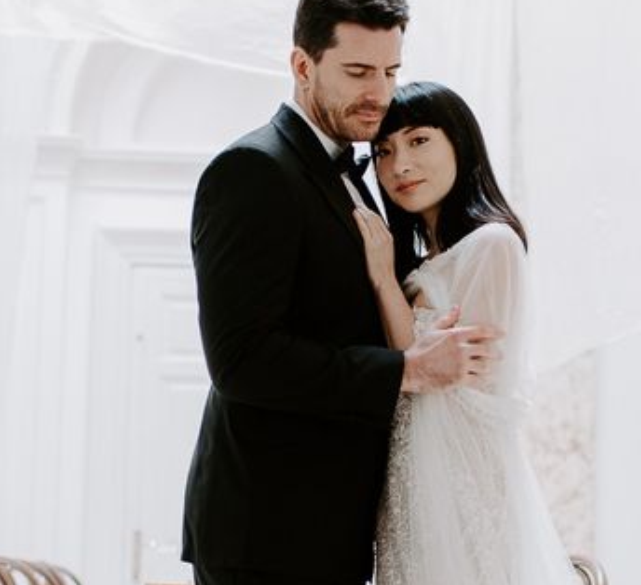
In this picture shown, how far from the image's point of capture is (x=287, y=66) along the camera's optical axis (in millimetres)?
4188

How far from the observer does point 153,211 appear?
752cm

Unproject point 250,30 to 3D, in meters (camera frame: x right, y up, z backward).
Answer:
(-0.16, 0.61, -4.14)

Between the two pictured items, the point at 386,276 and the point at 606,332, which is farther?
the point at 606,332

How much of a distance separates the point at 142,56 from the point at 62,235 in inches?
33.3

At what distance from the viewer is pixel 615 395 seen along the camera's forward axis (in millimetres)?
6852

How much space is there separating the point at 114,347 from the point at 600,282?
156 inches

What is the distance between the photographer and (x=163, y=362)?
7.41m

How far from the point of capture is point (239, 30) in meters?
4.15

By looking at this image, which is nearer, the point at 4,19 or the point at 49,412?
the point at 4,19

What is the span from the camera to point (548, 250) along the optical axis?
374 centimetres

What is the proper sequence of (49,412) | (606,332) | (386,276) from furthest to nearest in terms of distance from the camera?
1. (49,412)
2. (606,332)
3. (386,276)

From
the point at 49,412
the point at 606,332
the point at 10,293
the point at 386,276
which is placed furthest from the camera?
the point at 49,412

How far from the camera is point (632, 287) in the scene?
3.73 m

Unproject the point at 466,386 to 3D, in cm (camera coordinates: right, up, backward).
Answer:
(22, -14, -265)

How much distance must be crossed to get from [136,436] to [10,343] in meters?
1.33

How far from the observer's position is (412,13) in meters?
3.92

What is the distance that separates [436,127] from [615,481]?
4263 mm

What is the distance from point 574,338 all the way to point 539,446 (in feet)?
10.9

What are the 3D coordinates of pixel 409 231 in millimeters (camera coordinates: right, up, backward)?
(148, 101, -2919)

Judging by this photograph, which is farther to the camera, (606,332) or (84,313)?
(84,313)

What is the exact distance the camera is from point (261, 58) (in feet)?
13.6

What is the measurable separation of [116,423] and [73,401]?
0.20 metres
